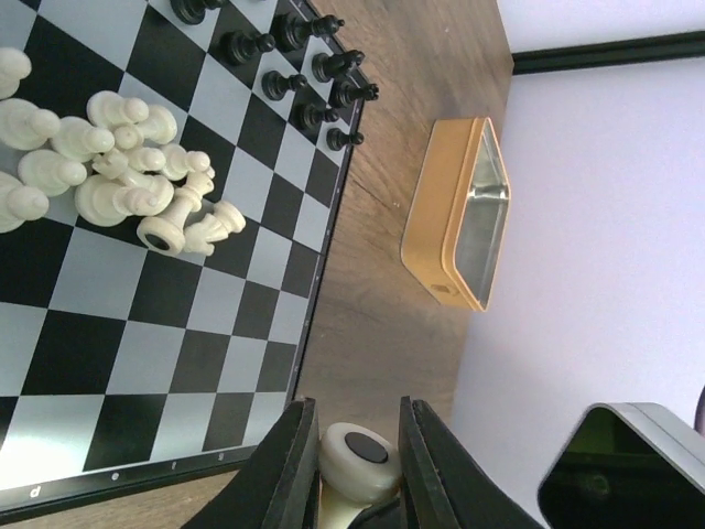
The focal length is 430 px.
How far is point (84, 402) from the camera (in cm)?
17.2
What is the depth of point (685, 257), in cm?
63.2
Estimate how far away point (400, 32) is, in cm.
39.7
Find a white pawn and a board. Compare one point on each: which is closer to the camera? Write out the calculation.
White pawn: at (28, 126), depth ≈ 13.5 cm
Board: at (150, 364), depth ≈ 19.5 cm
Compare the depths: 13.5 < 19.5
Answer: white pawn
